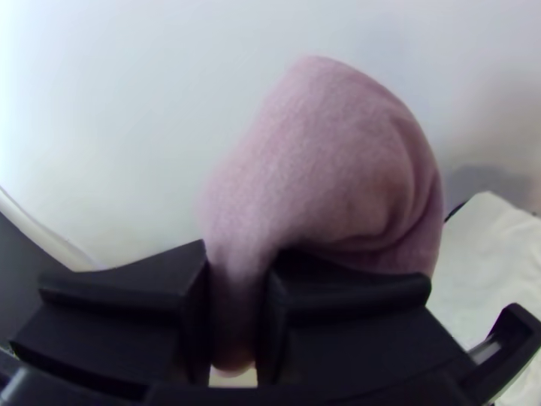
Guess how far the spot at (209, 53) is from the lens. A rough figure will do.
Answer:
10 inches.
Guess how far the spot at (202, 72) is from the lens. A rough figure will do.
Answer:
11 inches.
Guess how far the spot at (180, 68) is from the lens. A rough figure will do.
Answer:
11 inches.
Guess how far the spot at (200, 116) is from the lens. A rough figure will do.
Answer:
14 inches.
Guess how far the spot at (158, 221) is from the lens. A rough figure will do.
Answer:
24 inches.
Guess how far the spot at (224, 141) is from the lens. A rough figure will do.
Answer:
15 inches.
